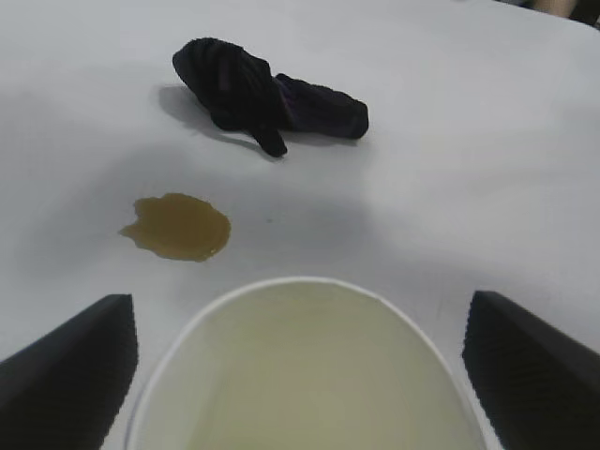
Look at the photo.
### If you removed whichever of the stain or the cup is further right in the image, which would remain?
the stain

### When shrinking the frame from the left edge only, which survives the crop longest, the stain or the cup?
the cup

